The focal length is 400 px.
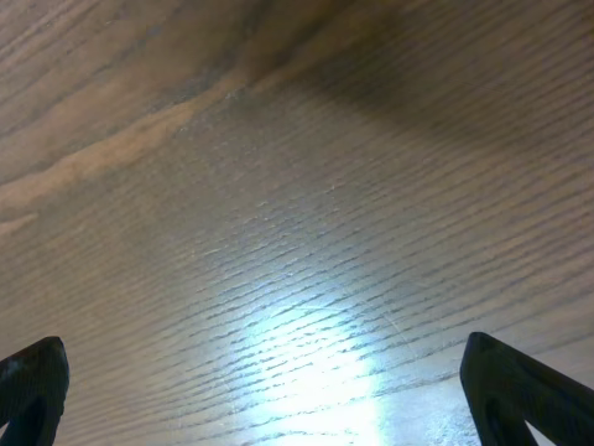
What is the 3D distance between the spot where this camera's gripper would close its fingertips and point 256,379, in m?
0.131

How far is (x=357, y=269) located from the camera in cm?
19.9

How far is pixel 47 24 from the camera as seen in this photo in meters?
0.196

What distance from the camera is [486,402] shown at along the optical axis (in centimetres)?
8.8

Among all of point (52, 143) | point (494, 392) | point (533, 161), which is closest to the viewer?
point (494, 392)

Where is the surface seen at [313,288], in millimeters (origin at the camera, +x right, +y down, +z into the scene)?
(8, 33, 203)

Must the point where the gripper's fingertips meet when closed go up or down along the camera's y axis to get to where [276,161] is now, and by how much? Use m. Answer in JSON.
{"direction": "up", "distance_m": 0.064}

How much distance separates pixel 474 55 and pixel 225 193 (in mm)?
128

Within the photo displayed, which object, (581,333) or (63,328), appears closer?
(581,333)

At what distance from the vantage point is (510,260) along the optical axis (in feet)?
0.626

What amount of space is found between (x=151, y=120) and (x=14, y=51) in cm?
8.7

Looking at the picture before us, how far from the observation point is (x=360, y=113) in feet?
0.615

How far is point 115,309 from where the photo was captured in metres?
0.218

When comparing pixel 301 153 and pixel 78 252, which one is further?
pixel 78 252

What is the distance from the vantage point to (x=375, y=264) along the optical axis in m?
0.198

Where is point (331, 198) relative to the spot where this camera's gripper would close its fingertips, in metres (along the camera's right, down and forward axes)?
(0.025, -0.046, 0.101)

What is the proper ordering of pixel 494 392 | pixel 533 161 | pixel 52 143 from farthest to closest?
pixel 52 143 > pixel 533 161 > pixel 494 392

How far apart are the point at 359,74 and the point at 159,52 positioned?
3.87 inches

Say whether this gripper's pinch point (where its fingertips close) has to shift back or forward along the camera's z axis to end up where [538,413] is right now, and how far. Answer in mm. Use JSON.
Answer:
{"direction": "back", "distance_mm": 22}

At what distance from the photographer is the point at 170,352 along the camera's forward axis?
0.219 m

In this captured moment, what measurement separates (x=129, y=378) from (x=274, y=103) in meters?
0.174

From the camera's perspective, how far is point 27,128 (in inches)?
8.14

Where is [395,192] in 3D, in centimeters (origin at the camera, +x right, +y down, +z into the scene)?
(4.5, -1.4, 19.1)

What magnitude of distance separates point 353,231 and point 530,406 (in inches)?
4.96

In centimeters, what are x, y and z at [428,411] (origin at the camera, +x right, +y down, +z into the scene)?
(6.5, 9.4, 20.7)

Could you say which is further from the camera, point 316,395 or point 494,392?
point 316,395

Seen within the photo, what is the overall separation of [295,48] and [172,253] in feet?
0.390
